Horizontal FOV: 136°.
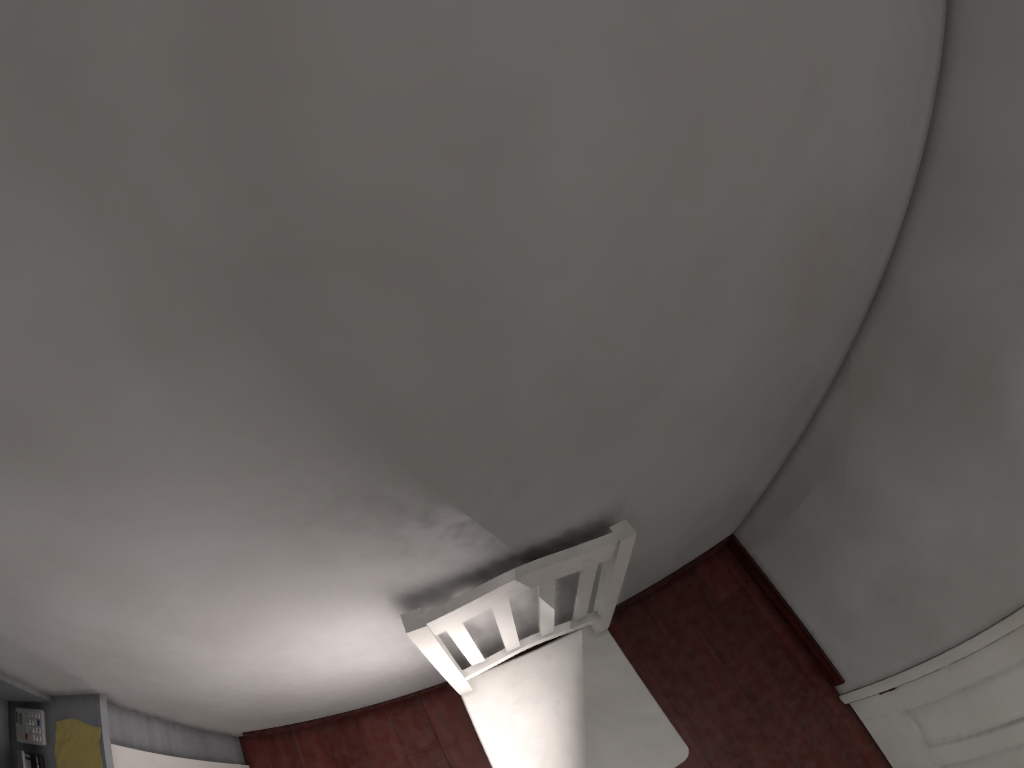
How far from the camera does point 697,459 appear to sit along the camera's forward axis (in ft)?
2.504

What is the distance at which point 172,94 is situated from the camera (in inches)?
5.84

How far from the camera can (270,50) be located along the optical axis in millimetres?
162

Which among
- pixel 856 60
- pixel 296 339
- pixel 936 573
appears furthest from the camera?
pixel 936 573

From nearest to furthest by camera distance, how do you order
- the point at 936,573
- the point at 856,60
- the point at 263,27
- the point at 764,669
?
the point at 263,27
the point at 856,60
the point at 936,573
the point at 764,669

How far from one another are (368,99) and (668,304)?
354mm

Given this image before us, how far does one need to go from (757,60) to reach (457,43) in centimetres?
29.1

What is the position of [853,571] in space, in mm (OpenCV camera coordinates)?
(1055, 579, 950)

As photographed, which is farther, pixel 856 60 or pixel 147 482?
pixel 856 60

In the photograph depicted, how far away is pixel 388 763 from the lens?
3.231ft

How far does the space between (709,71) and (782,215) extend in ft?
0.767

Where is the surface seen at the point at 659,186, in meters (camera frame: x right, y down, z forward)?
(0.129, -0.173, 0.335)

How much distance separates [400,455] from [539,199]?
267 mm

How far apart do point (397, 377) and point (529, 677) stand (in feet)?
2.933

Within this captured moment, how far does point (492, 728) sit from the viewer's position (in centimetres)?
77.8

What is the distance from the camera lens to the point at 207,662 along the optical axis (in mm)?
532

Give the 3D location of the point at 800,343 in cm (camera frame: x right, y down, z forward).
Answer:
(53.6, -7.5, 67.6)

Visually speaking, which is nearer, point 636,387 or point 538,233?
point 538,233

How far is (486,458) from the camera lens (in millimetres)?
470

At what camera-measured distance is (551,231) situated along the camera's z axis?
0.323 m

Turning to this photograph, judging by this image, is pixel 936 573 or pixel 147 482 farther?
pixel 936 573

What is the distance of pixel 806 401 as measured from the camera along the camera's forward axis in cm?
91.3

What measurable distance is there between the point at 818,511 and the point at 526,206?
1329 millimetres
